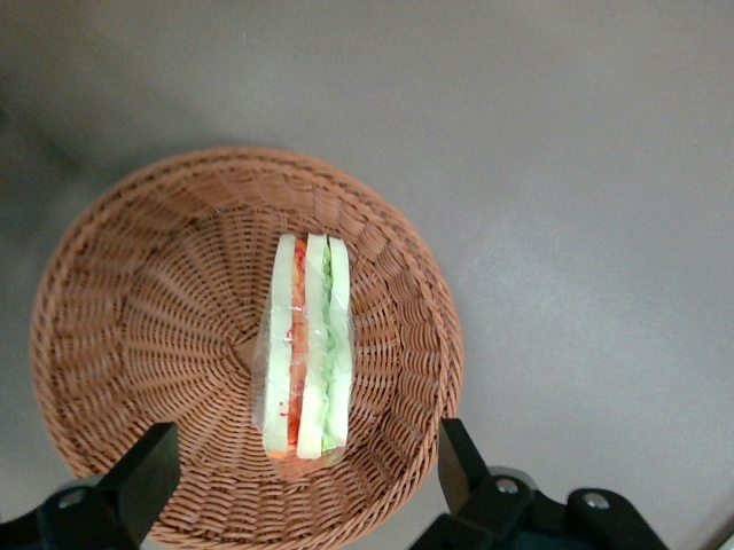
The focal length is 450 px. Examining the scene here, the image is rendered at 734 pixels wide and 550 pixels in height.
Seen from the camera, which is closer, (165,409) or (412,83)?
(412,83)

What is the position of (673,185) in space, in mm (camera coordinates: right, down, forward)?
(233, -73, 338)

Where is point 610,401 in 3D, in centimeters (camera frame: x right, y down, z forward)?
(19.7, 9.9, 36.3)

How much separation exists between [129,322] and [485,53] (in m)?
0.334

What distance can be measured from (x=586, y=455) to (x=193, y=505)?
317 mm

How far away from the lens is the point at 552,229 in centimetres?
34.3

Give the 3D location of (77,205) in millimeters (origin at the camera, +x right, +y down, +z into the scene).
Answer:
(-224, -58, 338)

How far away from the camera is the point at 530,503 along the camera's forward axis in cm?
10.0

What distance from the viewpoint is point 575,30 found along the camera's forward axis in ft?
1.058

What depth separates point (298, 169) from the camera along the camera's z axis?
280mm

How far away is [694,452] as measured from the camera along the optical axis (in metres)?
0.369

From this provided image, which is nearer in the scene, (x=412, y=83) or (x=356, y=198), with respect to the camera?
(x=356, y=198)

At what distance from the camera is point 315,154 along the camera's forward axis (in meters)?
0.334

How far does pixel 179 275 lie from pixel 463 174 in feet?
0.743

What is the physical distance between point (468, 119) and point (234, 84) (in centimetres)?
17.5

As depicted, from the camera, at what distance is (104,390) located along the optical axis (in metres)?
0.332

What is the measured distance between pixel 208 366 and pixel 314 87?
22.5 centimetres

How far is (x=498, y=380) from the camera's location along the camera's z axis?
36.0cm

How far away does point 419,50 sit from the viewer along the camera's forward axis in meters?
0.324

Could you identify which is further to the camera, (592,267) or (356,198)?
(592,267)

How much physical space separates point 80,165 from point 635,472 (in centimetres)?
50.8
